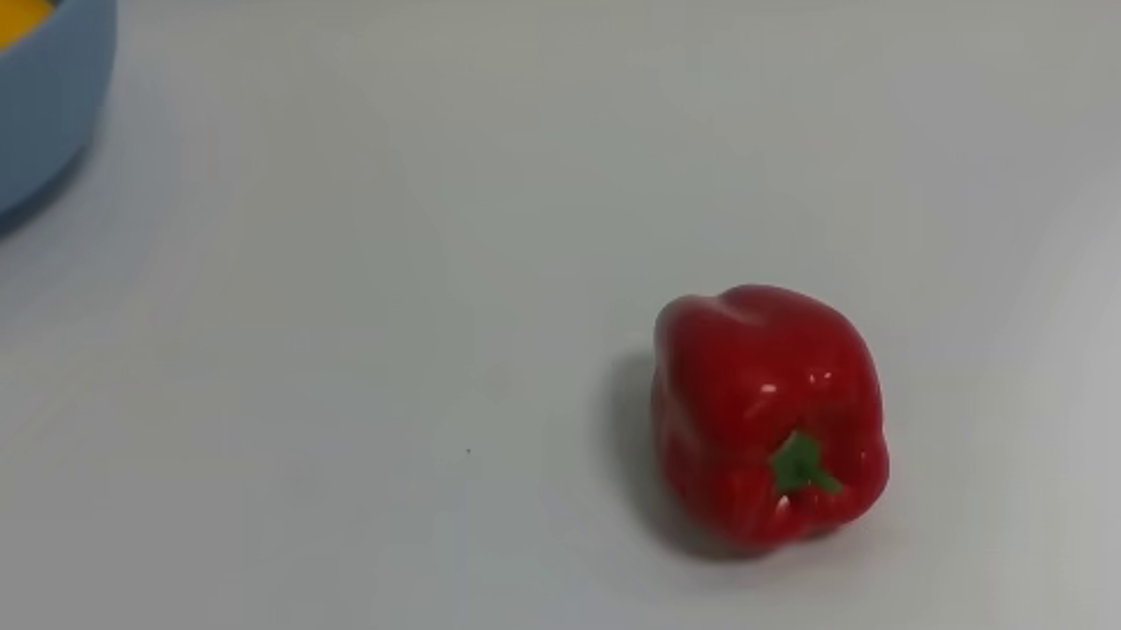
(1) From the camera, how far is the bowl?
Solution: Somewhere near 49.1 cm.
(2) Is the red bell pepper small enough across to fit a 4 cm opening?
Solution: no
